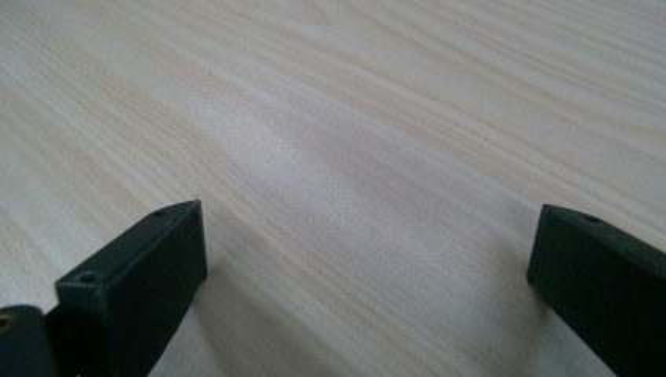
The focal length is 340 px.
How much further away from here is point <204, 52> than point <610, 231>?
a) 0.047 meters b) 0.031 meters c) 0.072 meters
c

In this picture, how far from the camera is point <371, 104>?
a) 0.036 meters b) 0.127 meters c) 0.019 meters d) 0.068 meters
b

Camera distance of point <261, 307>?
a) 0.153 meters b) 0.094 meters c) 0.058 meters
b

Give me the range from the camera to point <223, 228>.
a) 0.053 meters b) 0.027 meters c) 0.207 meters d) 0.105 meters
d

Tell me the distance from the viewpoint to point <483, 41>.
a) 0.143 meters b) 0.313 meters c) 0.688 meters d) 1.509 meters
a

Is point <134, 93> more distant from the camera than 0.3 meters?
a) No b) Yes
a

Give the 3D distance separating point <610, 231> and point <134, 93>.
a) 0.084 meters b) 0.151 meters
b

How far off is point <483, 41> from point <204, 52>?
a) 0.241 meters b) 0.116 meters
b

